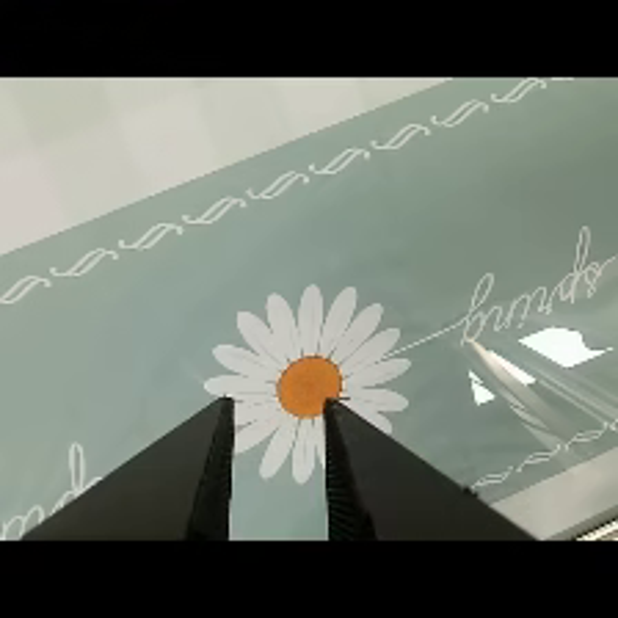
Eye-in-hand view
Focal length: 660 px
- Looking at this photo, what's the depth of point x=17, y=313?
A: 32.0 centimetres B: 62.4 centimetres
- A
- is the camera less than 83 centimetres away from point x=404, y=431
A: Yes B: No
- A
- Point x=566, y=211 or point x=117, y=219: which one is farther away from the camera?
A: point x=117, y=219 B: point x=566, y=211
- B
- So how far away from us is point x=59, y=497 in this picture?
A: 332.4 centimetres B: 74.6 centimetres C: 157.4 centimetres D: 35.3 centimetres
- D
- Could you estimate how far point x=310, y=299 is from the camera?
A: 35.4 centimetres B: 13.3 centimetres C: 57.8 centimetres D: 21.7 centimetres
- A
